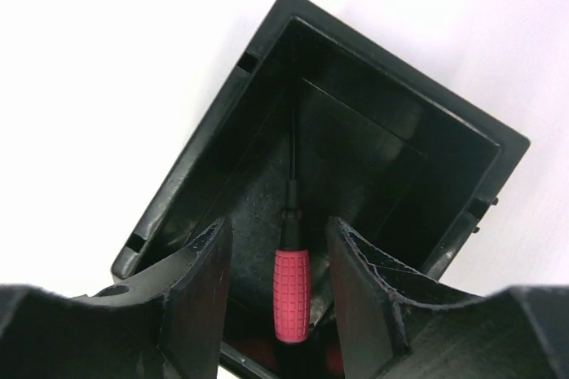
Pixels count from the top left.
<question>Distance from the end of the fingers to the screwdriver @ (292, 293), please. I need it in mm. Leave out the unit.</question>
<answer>71</answer>
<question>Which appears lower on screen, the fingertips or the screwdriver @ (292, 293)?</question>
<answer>the screwdriver @ (292, 293)</answer>
